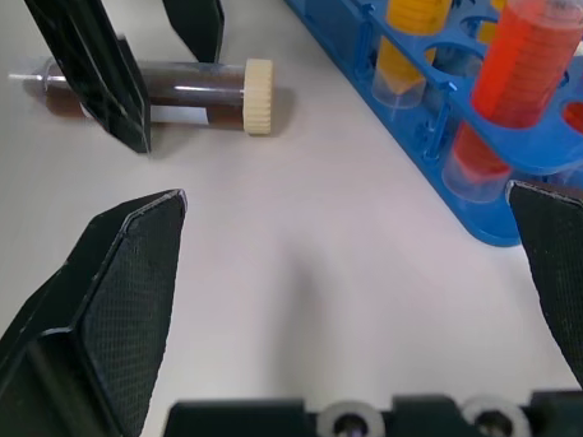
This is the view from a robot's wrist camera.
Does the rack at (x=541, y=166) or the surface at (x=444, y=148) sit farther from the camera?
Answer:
The surface at (x=444, y=148) is further away.
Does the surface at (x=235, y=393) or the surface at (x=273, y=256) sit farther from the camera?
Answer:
The surface at (x=273, y=256) is further away.
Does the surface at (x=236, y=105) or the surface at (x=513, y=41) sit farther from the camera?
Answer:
The surface at (x=236, y=105) is further away.
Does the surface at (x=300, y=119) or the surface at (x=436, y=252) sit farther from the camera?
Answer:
The surface at (x=300, y=119) is further away.
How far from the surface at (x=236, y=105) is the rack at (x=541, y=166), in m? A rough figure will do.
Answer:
Around 0.13 m, point to point.
